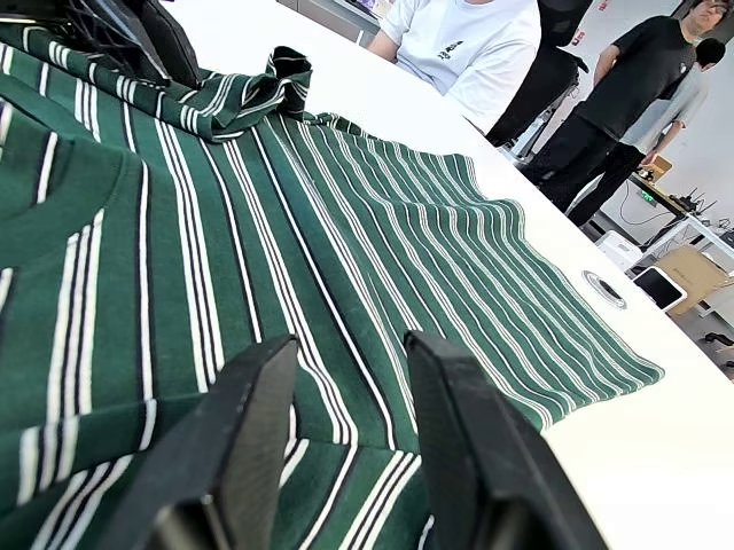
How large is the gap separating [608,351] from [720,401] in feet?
0.54

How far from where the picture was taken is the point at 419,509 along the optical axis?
0.398ft

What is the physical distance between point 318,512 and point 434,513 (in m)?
0.05

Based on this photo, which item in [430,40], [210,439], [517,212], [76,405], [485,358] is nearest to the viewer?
[210,439]

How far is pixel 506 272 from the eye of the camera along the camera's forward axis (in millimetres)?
325

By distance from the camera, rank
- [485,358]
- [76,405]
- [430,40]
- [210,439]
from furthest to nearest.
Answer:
[430,40] → [485,358] → [76,405] → [210,439]

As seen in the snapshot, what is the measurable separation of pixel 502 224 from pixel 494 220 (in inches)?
0.50

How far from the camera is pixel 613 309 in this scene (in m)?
0.39

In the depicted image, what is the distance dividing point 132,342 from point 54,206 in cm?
6.2

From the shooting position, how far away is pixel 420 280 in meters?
0.24

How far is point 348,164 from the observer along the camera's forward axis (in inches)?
12.32

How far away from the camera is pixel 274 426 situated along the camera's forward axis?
3.23 inches

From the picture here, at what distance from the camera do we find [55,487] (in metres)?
0.08

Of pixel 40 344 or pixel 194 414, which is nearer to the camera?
pixel 194 414

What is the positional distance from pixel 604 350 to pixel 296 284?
0.28 meters

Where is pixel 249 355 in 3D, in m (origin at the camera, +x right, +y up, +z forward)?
(-0.028, -0.014, 0.085)

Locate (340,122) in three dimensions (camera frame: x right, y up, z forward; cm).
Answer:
(-2.4, 17.6, 35.0)

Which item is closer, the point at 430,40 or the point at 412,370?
the point at 412,370

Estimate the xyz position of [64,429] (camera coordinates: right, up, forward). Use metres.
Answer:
(-0.074, -0.033, 0.086)

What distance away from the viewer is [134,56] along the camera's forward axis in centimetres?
21.3

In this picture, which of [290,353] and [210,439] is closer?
[210,439]

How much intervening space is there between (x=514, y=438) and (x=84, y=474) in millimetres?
100

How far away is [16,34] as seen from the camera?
7.26 inches
